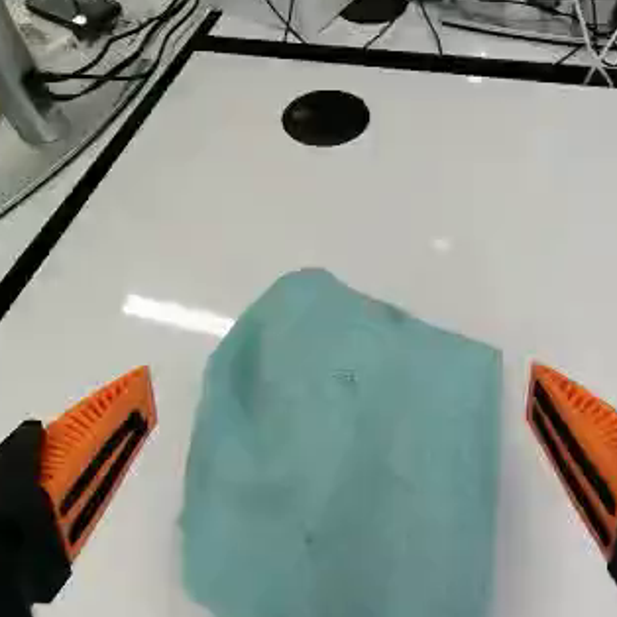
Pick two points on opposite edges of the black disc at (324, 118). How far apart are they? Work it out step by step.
Real size: about 8.6 cm
Edge pixels: (281, 118), (368, 118)
Apparent size = 368 - 281 = 87 px
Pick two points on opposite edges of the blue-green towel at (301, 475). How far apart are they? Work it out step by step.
Real size: about 16.5 cm
Edge pixels: (191, 453), (493, 514)
Apparent size = sqrt((493 - 191)^2 + (514 - 453)^2) = 308 px
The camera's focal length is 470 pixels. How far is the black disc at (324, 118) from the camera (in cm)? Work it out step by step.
Distance from the camera = focal length * real size / apparent size = 470 * 8.6 / 87 = 46.5 cm
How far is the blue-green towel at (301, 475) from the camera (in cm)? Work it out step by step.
Distance from the camera = focal length * real size / apparent size = 470 * 16.5 / 308 = 25.2 cm
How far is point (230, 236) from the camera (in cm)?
38.2
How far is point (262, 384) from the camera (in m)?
0.268
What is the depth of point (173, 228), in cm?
38.7
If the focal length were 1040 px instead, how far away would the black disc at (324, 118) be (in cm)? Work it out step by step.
Distance from the camera = focal length * real size / apparent size = 1040 * 8.6 / 87 = 102.8 cm
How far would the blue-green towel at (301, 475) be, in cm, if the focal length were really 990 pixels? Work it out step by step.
Distance from the camera = focal length * real size / apparent size = 990 * 16.5 / 308 = 53.0 cm
